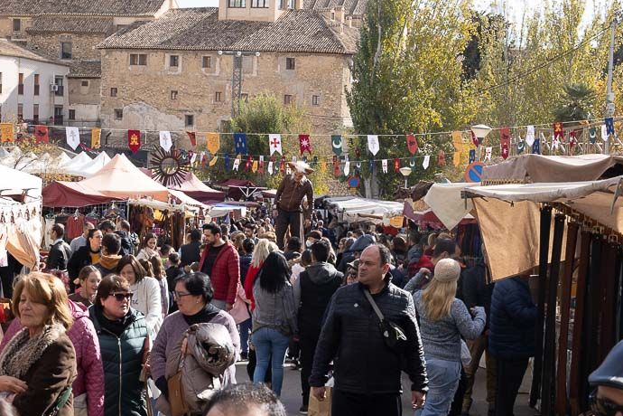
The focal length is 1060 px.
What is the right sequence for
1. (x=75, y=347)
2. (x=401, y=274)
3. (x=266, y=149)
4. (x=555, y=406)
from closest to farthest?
(x=75, y=347) → (x=555, y=406) → (x=401, y=274) → (x=266, y=149)

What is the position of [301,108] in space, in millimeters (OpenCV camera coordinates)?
(-689, -6528, 69468)

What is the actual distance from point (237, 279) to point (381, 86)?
3420 centimetres

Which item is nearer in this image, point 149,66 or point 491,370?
point 491,370

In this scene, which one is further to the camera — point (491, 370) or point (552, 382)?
point (491, 370)

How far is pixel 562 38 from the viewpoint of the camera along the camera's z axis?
41.4 m

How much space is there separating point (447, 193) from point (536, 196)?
9.28 ft

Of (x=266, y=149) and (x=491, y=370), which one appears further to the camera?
(x=266, y=149)

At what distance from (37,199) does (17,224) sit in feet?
3.95

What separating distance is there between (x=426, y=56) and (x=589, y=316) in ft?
122

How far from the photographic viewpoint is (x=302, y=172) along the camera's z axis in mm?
21338

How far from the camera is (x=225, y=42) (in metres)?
72.8

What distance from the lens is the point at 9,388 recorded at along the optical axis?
5.39 m

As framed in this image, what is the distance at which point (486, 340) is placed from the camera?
36.2 ft

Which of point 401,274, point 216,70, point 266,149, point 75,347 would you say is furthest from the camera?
point 216,70

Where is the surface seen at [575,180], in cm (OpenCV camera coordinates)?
(228, -24, 921)

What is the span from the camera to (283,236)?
2205 centimetres

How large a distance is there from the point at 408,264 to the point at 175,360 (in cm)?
895

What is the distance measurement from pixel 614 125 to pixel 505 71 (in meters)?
20.0

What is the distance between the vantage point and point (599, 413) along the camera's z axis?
10.1 feet

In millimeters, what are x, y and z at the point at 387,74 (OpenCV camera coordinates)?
(3216, -5619, 44959)

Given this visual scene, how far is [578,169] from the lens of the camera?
360 inches

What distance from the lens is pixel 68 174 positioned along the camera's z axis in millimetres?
24237
